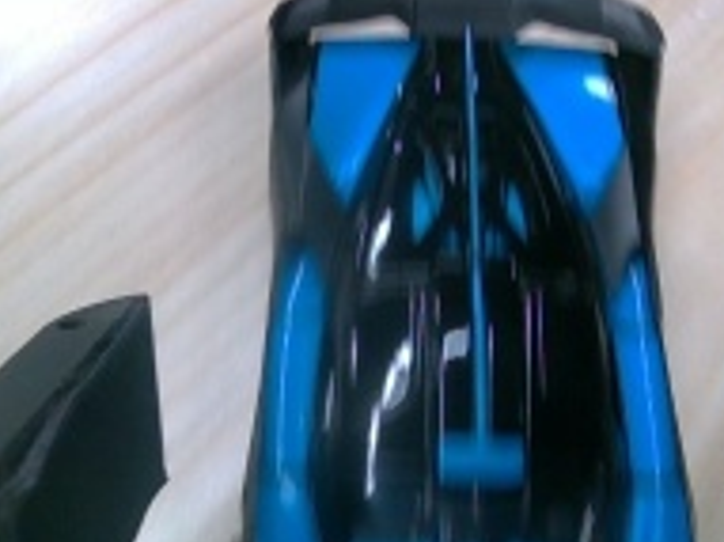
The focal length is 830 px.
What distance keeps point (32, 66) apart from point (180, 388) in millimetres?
82

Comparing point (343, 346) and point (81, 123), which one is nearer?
point (343, 346)

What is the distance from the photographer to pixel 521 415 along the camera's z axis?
11.7cm

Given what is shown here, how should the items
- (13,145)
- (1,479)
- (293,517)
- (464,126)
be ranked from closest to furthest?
(1,479)
(293,517)
(464,126)
(13,145)

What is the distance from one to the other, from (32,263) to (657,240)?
122 mm

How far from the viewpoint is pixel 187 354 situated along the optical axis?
15.0 cm

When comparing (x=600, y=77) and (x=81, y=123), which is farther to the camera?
(x=81, y=123)

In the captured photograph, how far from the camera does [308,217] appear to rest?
0.131 meters

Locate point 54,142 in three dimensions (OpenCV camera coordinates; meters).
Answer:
(-0.063, -0.026, 0.170)

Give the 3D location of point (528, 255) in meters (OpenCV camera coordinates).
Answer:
(0.026, -0.002, 0.127)

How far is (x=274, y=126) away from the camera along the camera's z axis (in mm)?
143

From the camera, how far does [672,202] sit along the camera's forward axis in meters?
0.167

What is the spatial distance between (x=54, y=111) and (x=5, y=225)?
28 mm

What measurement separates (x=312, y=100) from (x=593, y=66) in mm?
49

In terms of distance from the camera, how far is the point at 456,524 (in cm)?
11.2

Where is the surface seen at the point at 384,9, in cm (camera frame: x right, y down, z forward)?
(0.4, -4.6, 14.7)

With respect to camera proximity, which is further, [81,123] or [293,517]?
[81,123]

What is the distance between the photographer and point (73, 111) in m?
0.173

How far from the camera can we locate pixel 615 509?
0.375ft

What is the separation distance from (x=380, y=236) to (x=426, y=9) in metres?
0.046

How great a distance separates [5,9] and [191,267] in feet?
0.261

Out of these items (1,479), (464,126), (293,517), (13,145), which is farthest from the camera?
(13,145)

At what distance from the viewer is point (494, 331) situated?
12.1 centimetres
